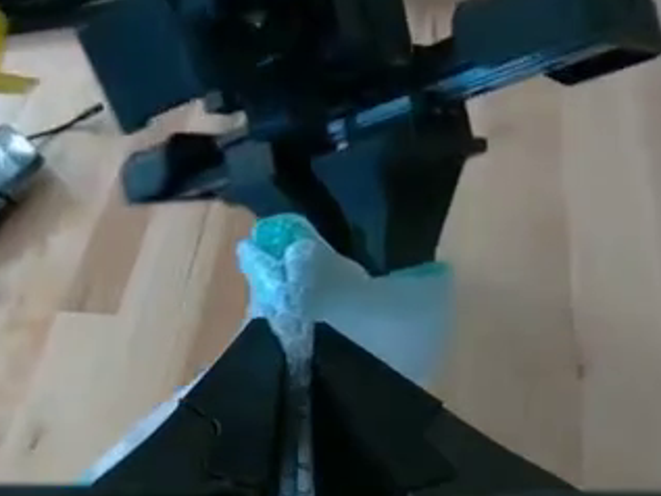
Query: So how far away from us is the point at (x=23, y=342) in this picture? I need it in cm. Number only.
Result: 42.3
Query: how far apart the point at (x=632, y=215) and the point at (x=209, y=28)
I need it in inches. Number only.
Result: 12.4
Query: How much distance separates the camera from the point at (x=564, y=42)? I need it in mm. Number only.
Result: 161
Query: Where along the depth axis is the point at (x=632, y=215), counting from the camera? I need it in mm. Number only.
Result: 402
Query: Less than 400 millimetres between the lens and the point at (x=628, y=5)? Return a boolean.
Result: True
